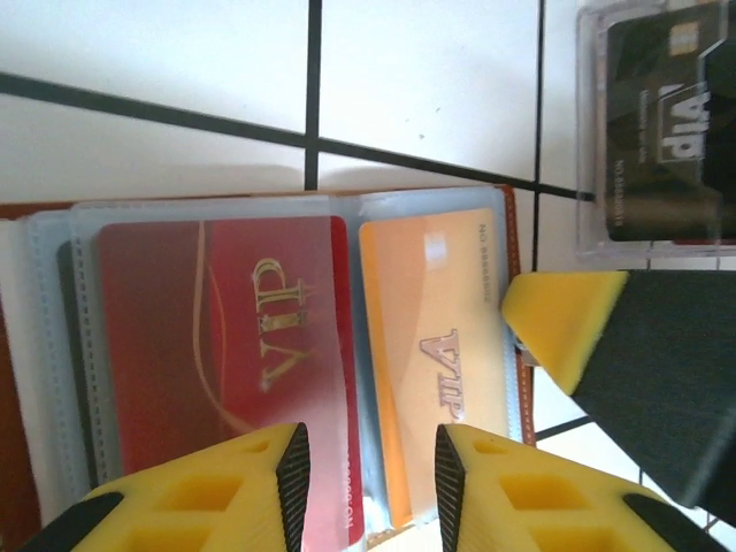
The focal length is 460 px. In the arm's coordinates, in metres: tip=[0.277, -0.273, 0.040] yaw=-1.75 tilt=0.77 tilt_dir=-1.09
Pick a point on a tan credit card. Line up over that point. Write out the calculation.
Tan credit card: at (438, 368)
Spot straight below the gripper: (321, 418)
Error right in the image ≈ 0.038 m
Error up in the image ≈ 0.007 m
Image right, in the arm's axes = (cos(yaw), sin(yaw)) = (cos(-1.75), sin(-1.75)) = (-0.178, -0.984)
Image up, in the arm's axes = (-sin(yaw), cos(yaw)) = (0.984, -0.178)
Move = error right × image right + error up × image up = 0.038 × (-0.178, -0.984) + 0.007 × (0.984, -0.178) = (0.000, -0.039) m
Goal = tip + move = (0.277, -0.273) + (0.000, -0.039) = (0.277, -0.312) m
Distance to move = √(0.000² + (-0.039)²) = 0.039 m
Lined up before moving (within 0.02 m)? 0.039 ≥ 0.02, so no
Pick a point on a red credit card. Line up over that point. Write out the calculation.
Red credit card: at (220, 368)
Spot straight below the gripper: (321, 418)
Error right in the image ≈ -0.025 m
Error up in the image ≈ 0.015 m
Image right, in the arm's axes = (cos(yaw), sin(yaw)) = (cos(-1.75), sin(-1.75)) = (-0.178, -0.984)
Image up, in the arm's axes = (-sin(yaw), cos(yaw)) = (0.984, -0.178)
Move = error right × image right + error up × image up = -0.025 × (-0.178, -0.984) + 0.015 × (0.984, -0.178) = (0.019, 0.022) m
Goal = tip + move = (0.277, -0.273) + (0.019, 0.022) = (0.296, -0.251) m
Distance to move = √(0.019² + 0.022²) = 0.029 m
Lined up before moving (within 0.02 m)? 0.029 ≥ 0.02, so no
